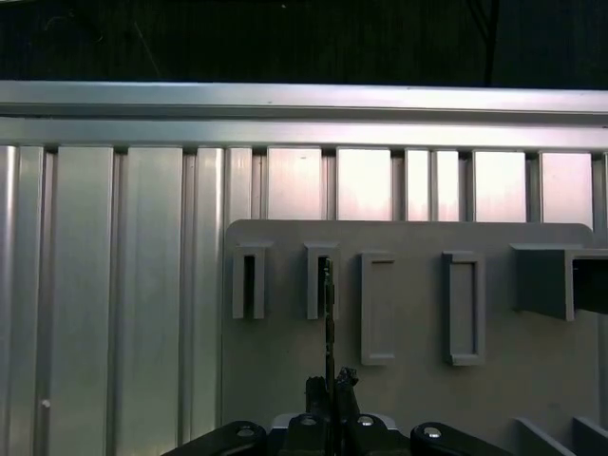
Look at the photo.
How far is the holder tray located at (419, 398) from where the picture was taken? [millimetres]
Around 204 mm
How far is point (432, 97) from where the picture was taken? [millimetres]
Around 216 mm
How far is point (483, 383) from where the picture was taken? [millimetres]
Around 205 mm
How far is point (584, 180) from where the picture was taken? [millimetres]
Around 218 mm
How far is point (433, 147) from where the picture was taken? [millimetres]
Around 217 mm
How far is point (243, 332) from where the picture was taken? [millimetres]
Around 204 mm
